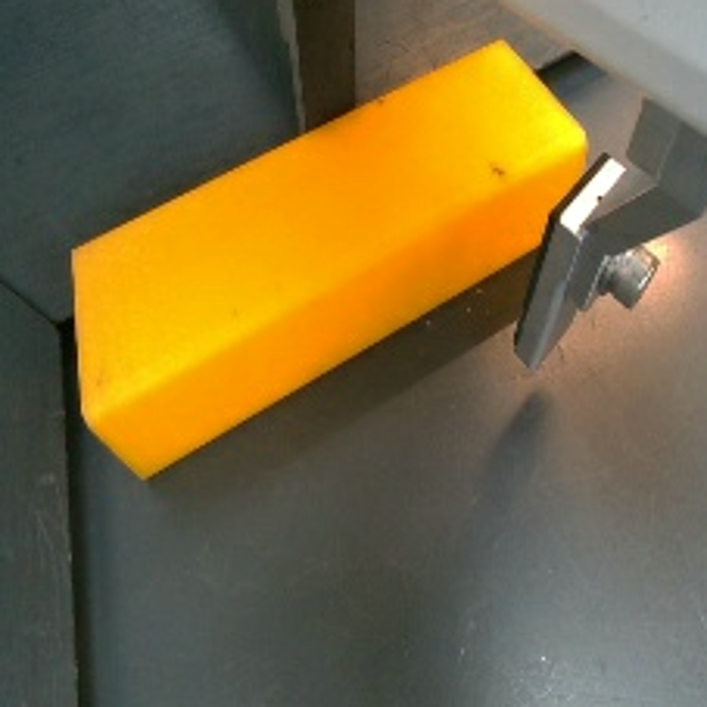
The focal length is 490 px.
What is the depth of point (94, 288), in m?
0.134
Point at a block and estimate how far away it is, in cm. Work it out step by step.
Pixel: (200, 313)
Endpoints: (82, 381), (558, 102)
Size in the image = √((558 − 82)² + (381 − 102)²) = 552 px
Physical size ≈ 14.8 cm
Distance from the camera = focal length × physical size ÷ size in the image = 490 × 14.8 ÷ 552 = 13.1 cm
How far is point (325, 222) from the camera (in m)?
0.138
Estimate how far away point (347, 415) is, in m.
0.146
